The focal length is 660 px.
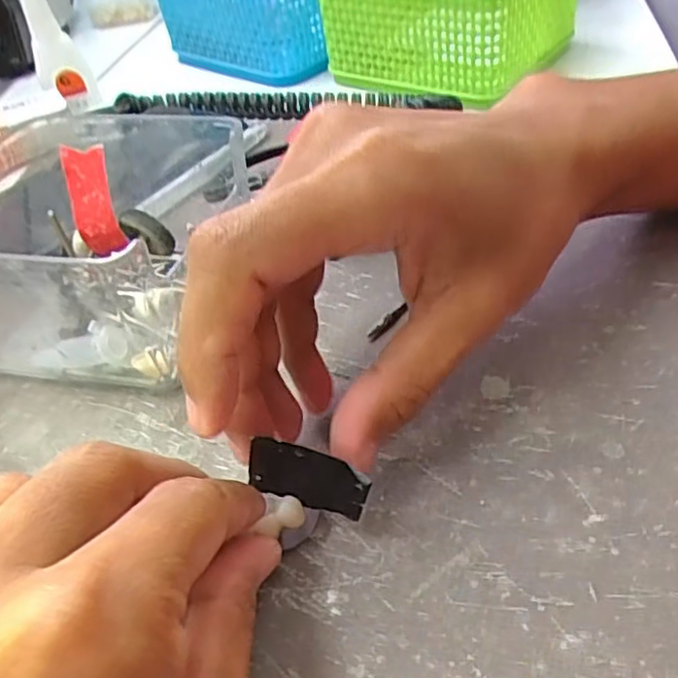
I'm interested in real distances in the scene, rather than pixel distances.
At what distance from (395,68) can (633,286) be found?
0.743 feet

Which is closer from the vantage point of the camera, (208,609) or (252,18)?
(208,609)

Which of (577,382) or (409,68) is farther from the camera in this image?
(409,68)

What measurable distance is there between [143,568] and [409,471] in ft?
0.341

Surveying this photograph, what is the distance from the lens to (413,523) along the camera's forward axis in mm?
186

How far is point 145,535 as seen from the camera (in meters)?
0.120

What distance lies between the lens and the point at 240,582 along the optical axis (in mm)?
156

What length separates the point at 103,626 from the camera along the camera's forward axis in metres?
0.099

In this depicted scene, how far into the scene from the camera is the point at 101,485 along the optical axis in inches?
5.43

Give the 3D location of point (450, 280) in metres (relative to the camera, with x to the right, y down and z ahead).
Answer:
(0.030, -0.016, 0.177)

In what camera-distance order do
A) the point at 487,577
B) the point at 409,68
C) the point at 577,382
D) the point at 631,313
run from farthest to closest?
the point at 409,68
the point at 631,313
the point at 577,382
the point at 487,577

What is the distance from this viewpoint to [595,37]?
0.454 meters

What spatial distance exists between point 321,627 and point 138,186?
201 mm

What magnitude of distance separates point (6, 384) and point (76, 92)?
255mm

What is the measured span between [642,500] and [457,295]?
0.262ft

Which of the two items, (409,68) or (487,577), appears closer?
(487,577)

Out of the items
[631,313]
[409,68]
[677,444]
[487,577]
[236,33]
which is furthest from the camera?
[236,33]

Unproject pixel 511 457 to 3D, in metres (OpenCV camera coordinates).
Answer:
(0.054, 0.037, 0.198)

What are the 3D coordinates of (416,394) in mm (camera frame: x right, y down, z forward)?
(21, 15, 178)

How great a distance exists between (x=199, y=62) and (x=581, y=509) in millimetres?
424

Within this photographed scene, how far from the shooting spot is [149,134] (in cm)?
27.2

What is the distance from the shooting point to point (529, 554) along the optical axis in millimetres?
173

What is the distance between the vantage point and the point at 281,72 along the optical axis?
1.450 ft
